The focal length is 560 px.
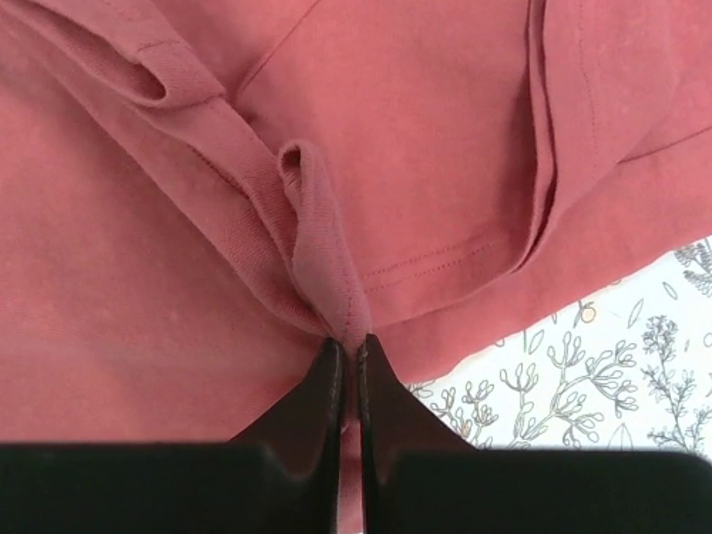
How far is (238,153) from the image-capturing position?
147mm

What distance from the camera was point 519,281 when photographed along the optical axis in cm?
22.3

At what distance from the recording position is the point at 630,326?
0.243 metres

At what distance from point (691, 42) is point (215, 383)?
0.224m

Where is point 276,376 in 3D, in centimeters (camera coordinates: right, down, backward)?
(-2.6, 3.7, -18.6)

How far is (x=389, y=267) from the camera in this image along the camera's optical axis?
0.207 metres

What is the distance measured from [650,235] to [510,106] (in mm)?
84

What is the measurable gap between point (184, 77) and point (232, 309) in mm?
73

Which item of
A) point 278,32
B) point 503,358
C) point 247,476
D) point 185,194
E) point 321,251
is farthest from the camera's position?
point 503,358

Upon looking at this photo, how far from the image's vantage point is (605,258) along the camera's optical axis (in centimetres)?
22.9

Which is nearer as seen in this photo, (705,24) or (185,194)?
(185,194)

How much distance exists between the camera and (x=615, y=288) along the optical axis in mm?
238

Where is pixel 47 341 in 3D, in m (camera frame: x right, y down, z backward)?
(-0.098, 0.024, -0.177)

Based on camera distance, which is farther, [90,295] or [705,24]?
[705,24]

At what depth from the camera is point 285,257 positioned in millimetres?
143

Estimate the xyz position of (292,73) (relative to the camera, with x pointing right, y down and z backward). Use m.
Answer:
(-0.021, -0.065, -0.188)

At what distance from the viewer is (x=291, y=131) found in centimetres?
18.9

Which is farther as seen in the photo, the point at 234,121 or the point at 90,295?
the point at 90,295

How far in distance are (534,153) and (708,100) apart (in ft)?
0.290

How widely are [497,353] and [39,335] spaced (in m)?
0.171

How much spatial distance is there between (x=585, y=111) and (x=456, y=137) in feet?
0.153

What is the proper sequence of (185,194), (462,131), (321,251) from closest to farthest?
1. (321,251)
2. (185,194)
3. (462,131)

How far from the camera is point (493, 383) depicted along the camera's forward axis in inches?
9.28
